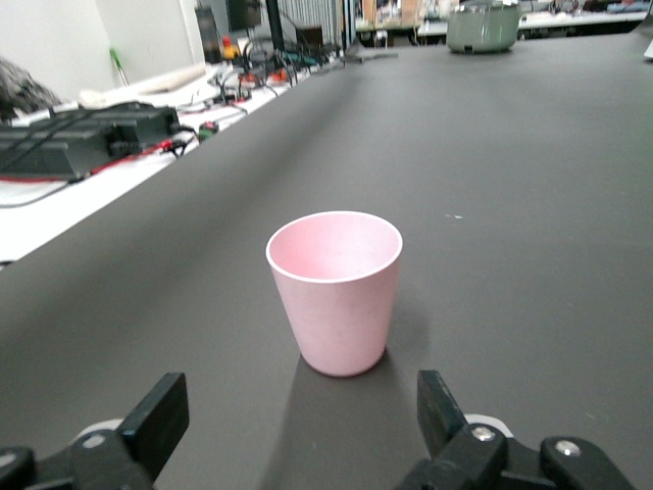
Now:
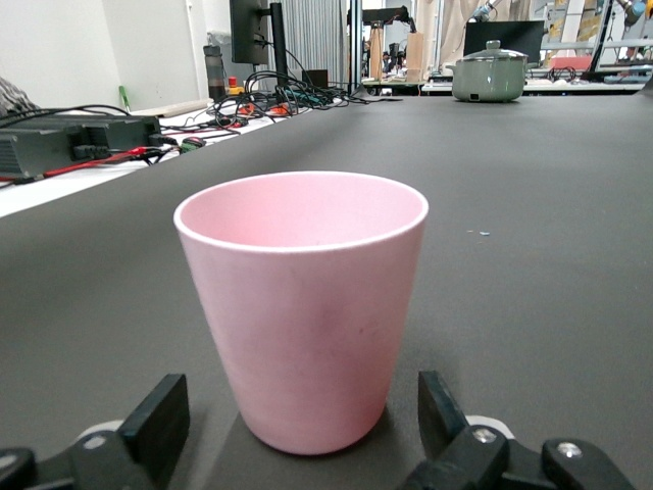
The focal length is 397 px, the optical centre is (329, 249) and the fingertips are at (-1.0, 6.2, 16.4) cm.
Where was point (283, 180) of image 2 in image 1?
[315, 220]
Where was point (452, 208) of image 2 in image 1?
[436, 193]
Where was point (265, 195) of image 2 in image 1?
[307, 234]
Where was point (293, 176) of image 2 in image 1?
[320, 216]
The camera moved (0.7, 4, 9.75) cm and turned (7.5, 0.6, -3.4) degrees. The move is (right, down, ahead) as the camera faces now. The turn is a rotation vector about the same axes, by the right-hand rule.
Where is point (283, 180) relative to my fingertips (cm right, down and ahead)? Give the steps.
Same point in image 1: (315, 220)
Lens distortion: small
Without the rotation = (315, 220) rotated by (-7.5, -0.6, 3.4) degrees = (311, 271)
Disparity in y = 271 - 180 = 91 px
Pixels from centre = 271 - 249 = 22 px
Depth = (focal length * move down - pixels from centre * move ahead) / disparity = (397 * 4 - 22 * 9.75) / 91 = (1588 - 214.5) / 91 = 1373.5 / 91 = 15.1 cm
Right of the camera = (x - centre x) * depth / focal length = (283 - 329) * 15.1 / 397 = -1.7 cm
Down from the camera = (y - centre y) * depth / focal length = (180 - 249) * 15.1 / 397 = -2.6 cm
Offset = (right, down, depth) - fingertips = (-1.7, -2.6, 15.1) - (-1.0, 6.2, 16.4) = (-0.7, -8.8, -1.3) cm
Between the fingers? no
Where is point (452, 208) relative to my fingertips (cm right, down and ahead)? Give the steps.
Same point in image 1: (436, 193)
Lens distortion: small
Without the rotation = (436, 193) rotated by (-7.5, -0.6, 3.4) degrees = (432, 252)
Disparity in y = 252 - 208 = 44 px
Pixels from centre = 252 - 249 = 3 px
Depth = (focal length * move down - pixels from centre * move ahead) / disparity = (397 * 4 - 3 * 9.75) / 44 = (1588 - 29.25) / 44 = 1558.75 / 44 = 35.4 cm
Right of the camera = (x - centre x) * depth / focal length = (452 - 329) * 35.4 / 397 = 11.0 cm
Down from the camera = (y - centre y) * depth / focal length = (208 - 249) * 35.4 / 397 = -3.7 cm
Offset = (right, down, depth) - fingertips = (11.0, -3.7, 35.4) - (-1.0, 6.2, 16.4) = (12.0, -9.9, 19.0) cm
Between the fingers? no
